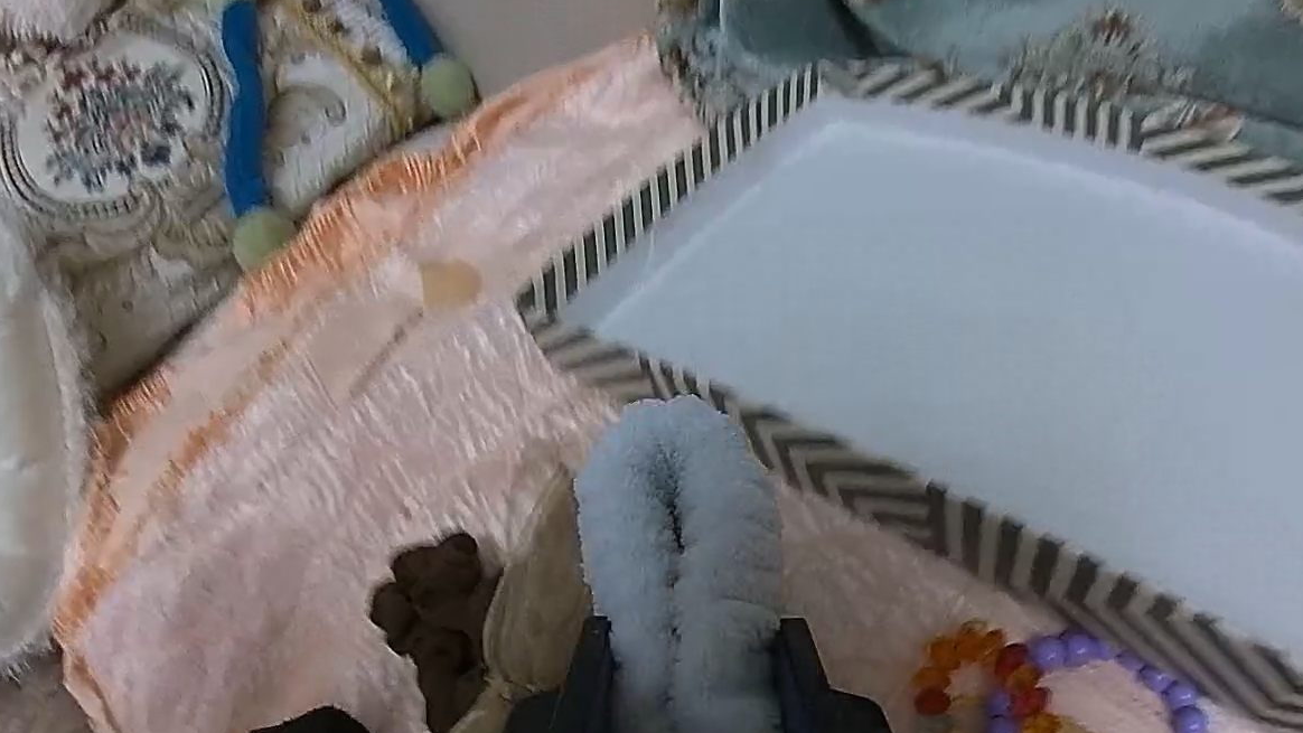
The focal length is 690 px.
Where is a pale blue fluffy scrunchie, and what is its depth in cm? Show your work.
Pixel: (676, 503)
Opposite edges: (611, 633), (780, 612)
Apparent size = sqrt((780 - 611)^2 + (633 - 612)^2) = 170 px
Actual size: about 2.8 cm
Distance from the camera = focal length * actual size / apparent size = 690 * 2.8 / 170 = 11.4 cm
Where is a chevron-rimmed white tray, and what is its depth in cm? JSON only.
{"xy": [1143, 372], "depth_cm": 19.5}
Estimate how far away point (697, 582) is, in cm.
11.3
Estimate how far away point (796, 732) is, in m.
0.092
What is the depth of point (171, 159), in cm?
47.7
